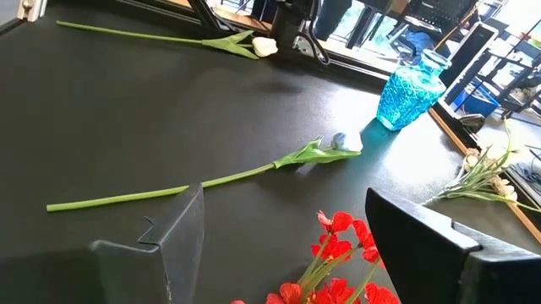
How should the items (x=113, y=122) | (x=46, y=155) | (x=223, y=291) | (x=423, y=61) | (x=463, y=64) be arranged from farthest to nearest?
(x=463, y=64) > (x=423, y=61) > (x=113, y=122) > (x=46, y=155) > (x=223, y=291)

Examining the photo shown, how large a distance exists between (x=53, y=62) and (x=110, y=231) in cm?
24.7

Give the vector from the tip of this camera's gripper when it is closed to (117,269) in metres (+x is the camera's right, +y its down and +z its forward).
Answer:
(-0.037, 0.001, -0.063)

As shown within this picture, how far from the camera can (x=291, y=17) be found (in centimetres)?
49.8

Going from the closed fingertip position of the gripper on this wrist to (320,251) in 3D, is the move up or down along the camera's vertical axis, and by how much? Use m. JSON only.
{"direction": "down", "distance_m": 0.057}

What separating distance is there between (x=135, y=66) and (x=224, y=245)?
0.929ft

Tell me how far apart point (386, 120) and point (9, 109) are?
0.496 metres

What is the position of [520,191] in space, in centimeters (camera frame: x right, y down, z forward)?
(38.8, 6.2, 43.1)

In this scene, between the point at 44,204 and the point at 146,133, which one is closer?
the point at 44,204

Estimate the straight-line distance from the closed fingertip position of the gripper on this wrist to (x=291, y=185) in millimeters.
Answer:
194

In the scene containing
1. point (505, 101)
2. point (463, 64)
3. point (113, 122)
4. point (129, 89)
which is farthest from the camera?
point (505, 101)

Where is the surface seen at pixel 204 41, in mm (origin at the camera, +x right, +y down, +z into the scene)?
(-122, -190, 470)

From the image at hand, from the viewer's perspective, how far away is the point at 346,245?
0.219m

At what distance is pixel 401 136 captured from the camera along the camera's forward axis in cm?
47.6

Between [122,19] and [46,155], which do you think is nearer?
[46,155]

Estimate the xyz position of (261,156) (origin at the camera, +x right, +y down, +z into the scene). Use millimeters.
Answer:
(-17, 5, 320)

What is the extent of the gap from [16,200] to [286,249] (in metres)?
0.210

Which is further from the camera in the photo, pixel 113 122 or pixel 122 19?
pixel 122 19

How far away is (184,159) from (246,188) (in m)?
0.070

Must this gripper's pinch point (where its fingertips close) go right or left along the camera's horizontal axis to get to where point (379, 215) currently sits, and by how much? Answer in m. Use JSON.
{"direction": "right", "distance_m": 0.026}

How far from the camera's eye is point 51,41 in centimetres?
35.2

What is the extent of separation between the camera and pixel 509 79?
3.501 metres

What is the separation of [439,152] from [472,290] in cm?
48.3

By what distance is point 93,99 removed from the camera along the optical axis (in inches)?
11.80

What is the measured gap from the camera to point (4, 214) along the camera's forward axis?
0.191 m

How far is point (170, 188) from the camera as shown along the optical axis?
0.816ft

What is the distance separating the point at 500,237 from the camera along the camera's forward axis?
35.6 cm
